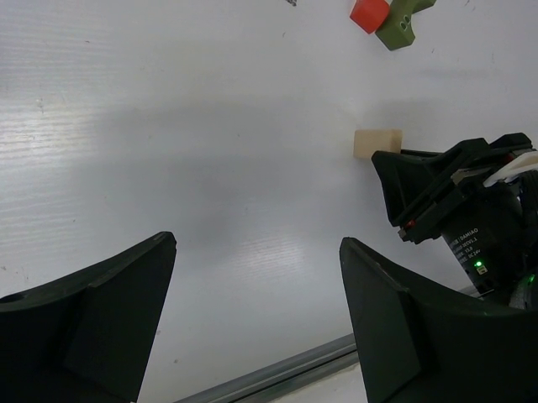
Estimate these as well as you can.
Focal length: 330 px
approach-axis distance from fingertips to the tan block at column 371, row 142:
18.7cm
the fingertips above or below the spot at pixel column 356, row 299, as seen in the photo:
above
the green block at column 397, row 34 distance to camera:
33.7cm
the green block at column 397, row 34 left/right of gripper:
right
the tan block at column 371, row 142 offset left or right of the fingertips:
right by 11.1cm
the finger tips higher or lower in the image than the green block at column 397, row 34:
lower
